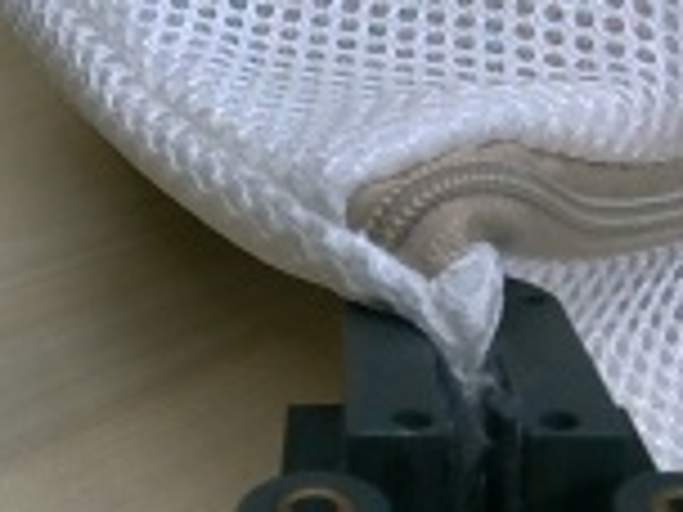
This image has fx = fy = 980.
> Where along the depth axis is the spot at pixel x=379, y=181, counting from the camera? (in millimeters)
Approximately 107 millimeters.
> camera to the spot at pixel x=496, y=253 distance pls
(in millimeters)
Approximately 120 millimeters.
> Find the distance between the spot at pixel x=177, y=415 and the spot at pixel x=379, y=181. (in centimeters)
Approximately 9.3 centimeters.
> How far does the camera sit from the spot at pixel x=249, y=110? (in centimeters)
Approximately 12.1 centimeters.
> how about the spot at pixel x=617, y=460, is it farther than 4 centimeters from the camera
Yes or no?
Yes.
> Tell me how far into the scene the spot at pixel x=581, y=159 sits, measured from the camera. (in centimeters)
Approximately 12.5 centimeters.
